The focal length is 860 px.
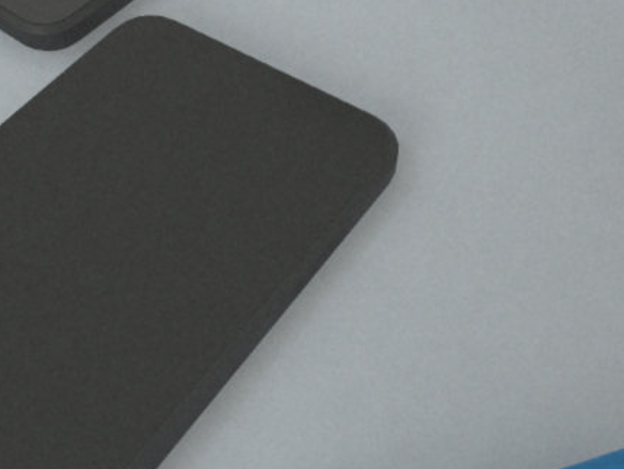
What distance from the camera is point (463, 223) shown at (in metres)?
0.176

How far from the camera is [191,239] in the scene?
0.161 meters

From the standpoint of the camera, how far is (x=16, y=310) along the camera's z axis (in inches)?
5.92

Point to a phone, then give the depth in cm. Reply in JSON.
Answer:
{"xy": [12, 326], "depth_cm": 14.9}

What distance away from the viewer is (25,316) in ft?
0.492

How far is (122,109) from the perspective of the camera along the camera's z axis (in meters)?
0.180

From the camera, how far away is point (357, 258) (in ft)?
0.558

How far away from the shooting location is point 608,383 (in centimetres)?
15.7

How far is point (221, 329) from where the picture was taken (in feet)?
0.493
